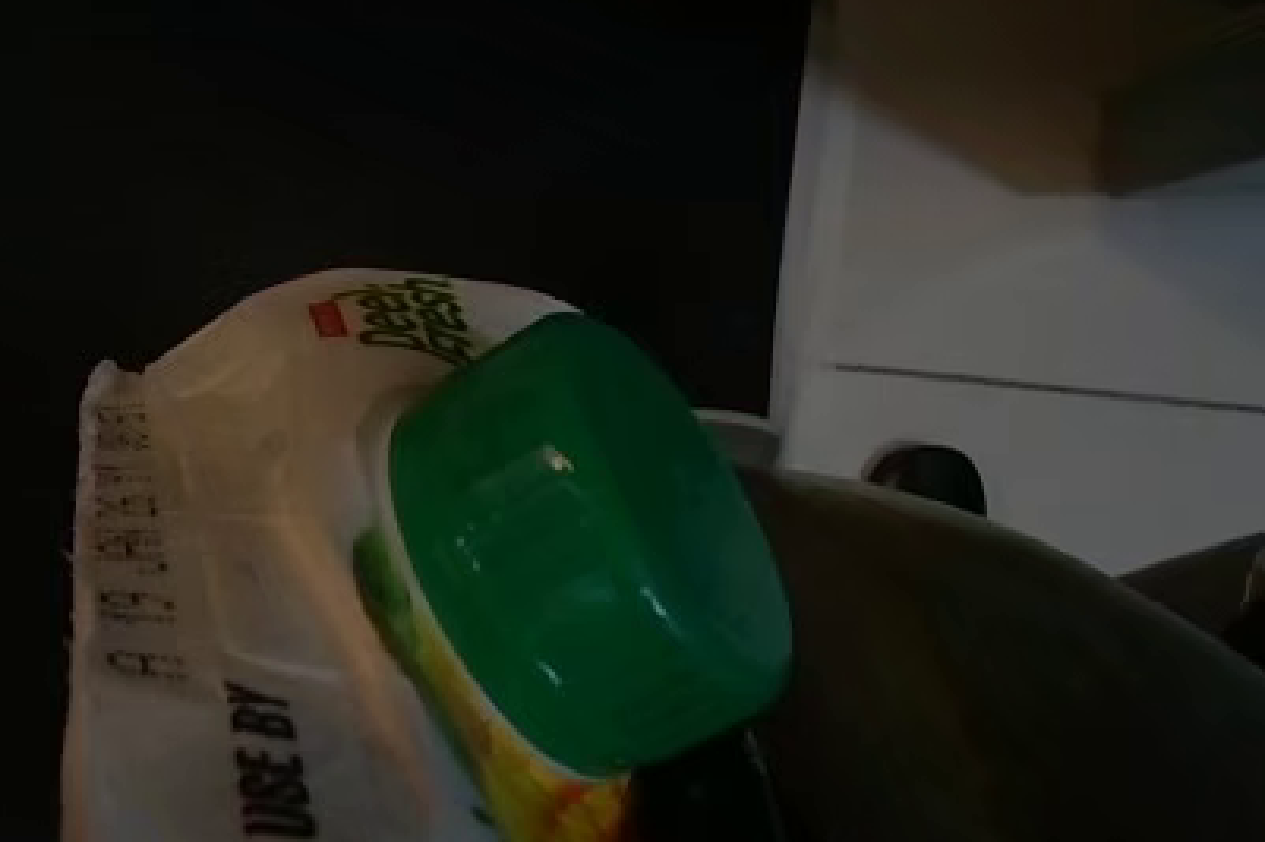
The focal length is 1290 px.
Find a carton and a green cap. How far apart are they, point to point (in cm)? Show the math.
Carton: pixel (282, 745), depth ≈ 6.5 cm
Green cap: pixel (575, 547), depth ≈ 6.7 cm
Difference across the image ≈ 1.8 cm
Depth difference = 6.7 - 6.5 = 0.2 cm
Distance = √(difference across the image² + depth difference²) = √(1.8² + 0.2²) = 1.8 cm
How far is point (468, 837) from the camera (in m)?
0.07
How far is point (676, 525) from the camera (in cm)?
7.0
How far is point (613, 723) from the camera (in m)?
0.07
